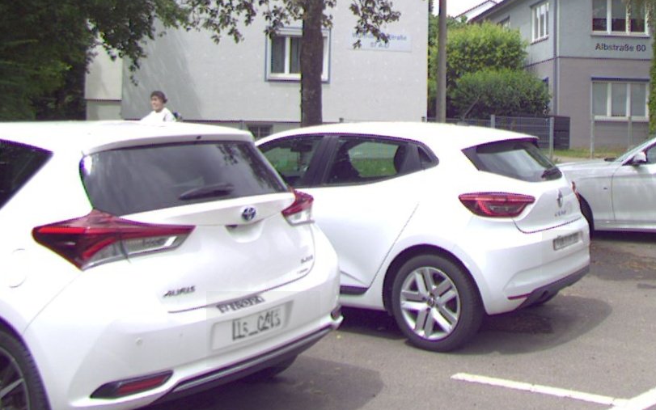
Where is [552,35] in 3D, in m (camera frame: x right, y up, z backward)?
(9.35, 6.73, -32.38)

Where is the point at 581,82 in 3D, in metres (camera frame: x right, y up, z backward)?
(10.27, 4.72, -31.43)

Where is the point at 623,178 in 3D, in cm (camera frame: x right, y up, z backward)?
(354, 30, -946)

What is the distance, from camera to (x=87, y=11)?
42.7ft

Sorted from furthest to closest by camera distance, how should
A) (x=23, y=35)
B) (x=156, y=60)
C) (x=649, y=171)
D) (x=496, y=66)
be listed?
(x=496, y=66) → (x=156, y=60) → (x=23, y=35) → (x=649, y=171)

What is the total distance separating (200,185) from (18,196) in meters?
0.78

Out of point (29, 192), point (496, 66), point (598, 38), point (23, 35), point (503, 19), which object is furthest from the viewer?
point (503, 19)

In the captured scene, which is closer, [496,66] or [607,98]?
[607,98]

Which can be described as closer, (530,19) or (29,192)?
(29,192)

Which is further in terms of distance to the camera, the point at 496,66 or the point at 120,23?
the point at 496,66

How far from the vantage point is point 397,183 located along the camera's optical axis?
17.8 ft

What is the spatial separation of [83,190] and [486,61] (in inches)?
1263

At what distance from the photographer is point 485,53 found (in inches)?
1334

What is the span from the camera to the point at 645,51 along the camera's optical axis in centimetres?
3145

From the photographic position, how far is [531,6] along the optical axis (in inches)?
1382

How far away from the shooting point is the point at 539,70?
28.6m

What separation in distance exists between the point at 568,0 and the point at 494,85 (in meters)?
5.94

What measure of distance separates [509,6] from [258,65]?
19784 mm

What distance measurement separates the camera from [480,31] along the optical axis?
35342mm

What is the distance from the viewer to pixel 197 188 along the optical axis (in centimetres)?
365

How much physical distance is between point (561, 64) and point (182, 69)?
16145 mm

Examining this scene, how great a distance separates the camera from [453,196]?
5.14 m

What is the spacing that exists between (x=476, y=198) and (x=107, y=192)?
2412mm
